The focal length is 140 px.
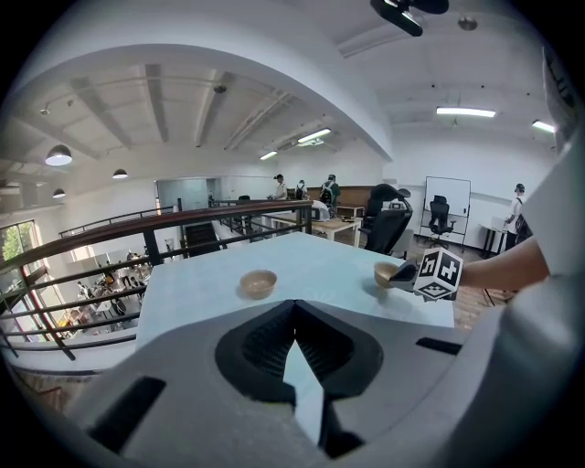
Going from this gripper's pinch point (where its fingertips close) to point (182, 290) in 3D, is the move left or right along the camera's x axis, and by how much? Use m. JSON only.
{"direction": "left", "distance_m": 0.395}

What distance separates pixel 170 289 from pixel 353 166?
5.126m

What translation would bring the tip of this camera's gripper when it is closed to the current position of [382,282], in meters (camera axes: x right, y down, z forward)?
(0.268, 0.104, 0.250)

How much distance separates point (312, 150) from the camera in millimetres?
5125

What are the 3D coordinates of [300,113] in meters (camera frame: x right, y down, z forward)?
(0.240, -3.275, 3.146)

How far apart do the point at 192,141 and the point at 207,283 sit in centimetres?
655.8

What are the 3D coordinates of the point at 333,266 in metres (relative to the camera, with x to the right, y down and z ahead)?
(0.180, 0.153, 0.574)

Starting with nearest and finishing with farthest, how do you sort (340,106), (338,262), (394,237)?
(338,262)
(394,237)
(340,106)

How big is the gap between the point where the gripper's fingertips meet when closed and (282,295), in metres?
0.334

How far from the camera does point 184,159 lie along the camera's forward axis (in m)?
4.275

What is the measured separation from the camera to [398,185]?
10.285ft

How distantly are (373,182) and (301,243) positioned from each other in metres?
4.176

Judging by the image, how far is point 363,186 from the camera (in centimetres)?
406.9

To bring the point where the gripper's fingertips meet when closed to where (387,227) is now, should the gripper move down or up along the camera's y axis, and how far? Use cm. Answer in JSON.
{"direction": "up", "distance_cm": 7.9}

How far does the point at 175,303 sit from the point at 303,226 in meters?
1.180

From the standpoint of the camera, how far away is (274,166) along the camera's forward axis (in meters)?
6.120

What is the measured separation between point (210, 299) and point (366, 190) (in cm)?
476.3

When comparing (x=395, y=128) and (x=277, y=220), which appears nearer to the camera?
(x=277, y=220)

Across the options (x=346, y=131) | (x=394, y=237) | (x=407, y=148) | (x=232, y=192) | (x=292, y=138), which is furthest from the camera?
(x=232, y=192)

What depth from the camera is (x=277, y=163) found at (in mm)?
6245

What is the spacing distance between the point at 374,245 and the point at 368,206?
3745mm

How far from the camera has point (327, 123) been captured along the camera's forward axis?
131.20 inches

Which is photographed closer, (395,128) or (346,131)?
(395,128)

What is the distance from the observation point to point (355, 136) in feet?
12.465

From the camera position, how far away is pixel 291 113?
3156mm

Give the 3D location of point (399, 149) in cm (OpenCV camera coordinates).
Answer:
(297.2, -225.1, 287.2)

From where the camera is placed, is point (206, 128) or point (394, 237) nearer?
point (394, 237)
